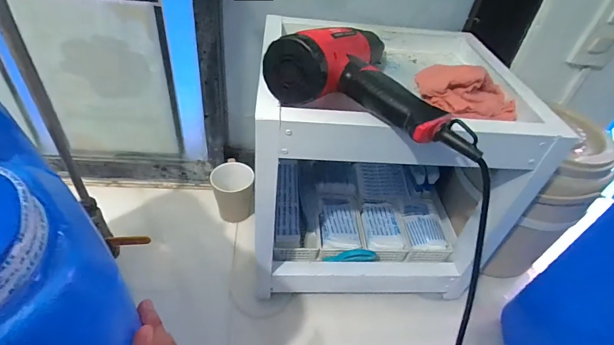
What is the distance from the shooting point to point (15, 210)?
0.620ft

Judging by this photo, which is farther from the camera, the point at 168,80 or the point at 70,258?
the point at 168,80

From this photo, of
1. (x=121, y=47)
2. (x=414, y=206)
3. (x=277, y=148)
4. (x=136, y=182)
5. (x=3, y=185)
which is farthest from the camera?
(x=136, y=182)

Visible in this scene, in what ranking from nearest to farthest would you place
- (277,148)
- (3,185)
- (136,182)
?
(3,185) → (277,148) → (136,182)

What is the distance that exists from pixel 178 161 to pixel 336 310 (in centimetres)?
42.8

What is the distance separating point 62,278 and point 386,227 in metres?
0.505

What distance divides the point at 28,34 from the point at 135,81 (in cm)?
16.2

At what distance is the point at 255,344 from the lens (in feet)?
1.774

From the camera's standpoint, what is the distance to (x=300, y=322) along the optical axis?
57.7 cm

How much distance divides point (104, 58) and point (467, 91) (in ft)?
1.849

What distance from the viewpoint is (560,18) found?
2.062 feet

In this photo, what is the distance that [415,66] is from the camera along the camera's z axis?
0.568 metres

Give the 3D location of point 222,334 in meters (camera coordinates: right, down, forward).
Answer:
(-0.129, 0.249, 0.548)

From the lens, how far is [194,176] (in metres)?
0.757

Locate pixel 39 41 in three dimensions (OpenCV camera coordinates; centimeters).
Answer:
(-42.6, -20.8, 56.6)

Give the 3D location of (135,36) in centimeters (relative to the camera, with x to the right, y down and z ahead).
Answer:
(-27.1, -21.4, 56.3)

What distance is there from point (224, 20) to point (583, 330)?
26.68 inches

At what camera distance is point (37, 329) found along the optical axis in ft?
0.612

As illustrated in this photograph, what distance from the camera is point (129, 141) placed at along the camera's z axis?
700mm

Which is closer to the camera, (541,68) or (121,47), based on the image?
(121,47)

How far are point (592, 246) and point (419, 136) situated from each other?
0.990 ft

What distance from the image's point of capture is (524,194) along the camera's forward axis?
45.0cm

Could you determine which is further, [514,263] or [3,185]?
[514,263]
